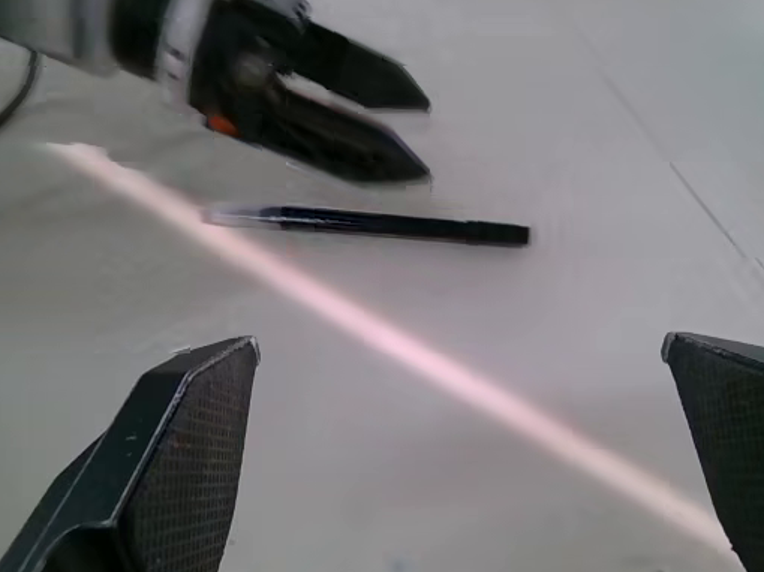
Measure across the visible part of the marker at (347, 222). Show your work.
Physical size ≈ 16.1 cm
Edges: (203, 211), (530, 236)
Apparent size = sqrt((530 - 203)^2 + (236 - 211)^2) = 328 px
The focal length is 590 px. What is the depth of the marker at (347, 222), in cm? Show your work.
Depth = focal length * physical size / apparent size = 590 * 16.1 / 328 = 29.0 cm
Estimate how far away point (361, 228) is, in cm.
28.6
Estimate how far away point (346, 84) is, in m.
0.28
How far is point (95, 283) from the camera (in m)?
0.26
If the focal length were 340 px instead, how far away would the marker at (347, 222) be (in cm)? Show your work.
Depth = focal length * physical size / apparent size = 340 * 16.1 / 328 = 16.7 cm
